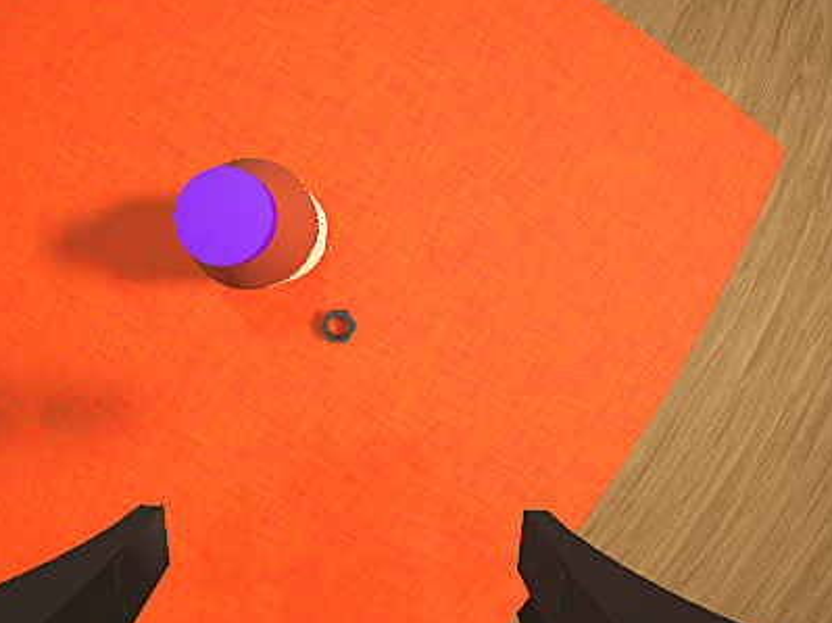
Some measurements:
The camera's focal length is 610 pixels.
- Horizontal and vertical move so the jaws point at the nut located at (338, 338)?
- Roughly 7 millimeters to the left and 25 millimeters up.
- Which way, and how far, should the hand shift sideways to be centered on the bottle located at (245, 223)?
- Best guess: 30 millimeters to the left.
- Should you shift left or right to be lined up with the spot at pixel (28, 313)?
- I'm going with left.
- How far is the bottle located at (245, 223) in front of your fingers, counting only the gripper's forward direction?
- 46 millimeters in the pointing direction.
